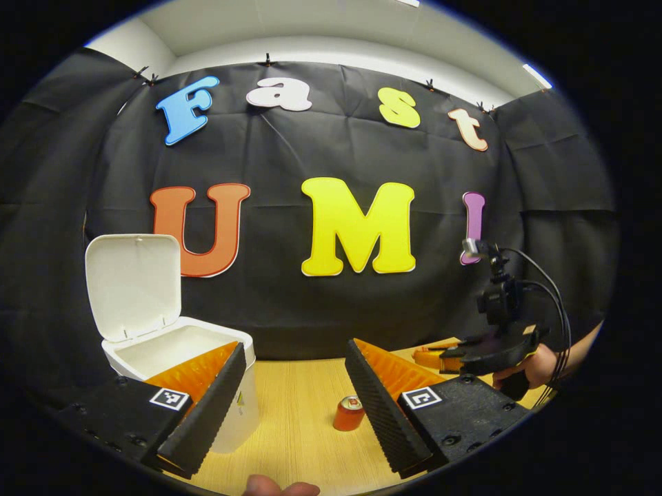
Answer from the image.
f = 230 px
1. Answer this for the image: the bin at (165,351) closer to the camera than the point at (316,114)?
yes
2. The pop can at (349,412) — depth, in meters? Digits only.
0.318
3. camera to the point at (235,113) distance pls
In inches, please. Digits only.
21.8
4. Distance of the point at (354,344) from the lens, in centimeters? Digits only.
13.2
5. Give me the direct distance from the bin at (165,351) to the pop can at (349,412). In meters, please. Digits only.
0.384
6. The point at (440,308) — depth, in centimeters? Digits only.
71.7
